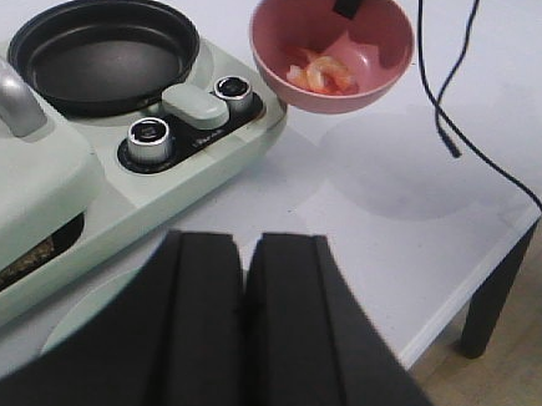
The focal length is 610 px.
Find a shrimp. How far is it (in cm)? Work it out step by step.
Position in the image: (325, 77)
Edges: (292, 65), (355, 84)
Apparent size = √((355 - 292)² + (84 - 65)²) = 66 px
Actual size ≈ 5.7 cm
Distance = focal length · actual size / apparent size = 610 · 5.7 / 66 = 52.7 cm
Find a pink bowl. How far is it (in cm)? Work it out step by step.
Position in the image: (294, 16)
Edges: (252, 44), (413, 44)
Apparent size = 413 - 252 = 161 px
Actual size ≈ 12.9 cm
Distance = focal length · actual size / apparent size = 610 · 12.9 / 161 = 48.9 cm
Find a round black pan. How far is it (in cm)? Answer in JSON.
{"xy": [101, 56], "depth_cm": 57.7}
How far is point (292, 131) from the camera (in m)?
0.58
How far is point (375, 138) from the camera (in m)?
0.58
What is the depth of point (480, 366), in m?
1.26
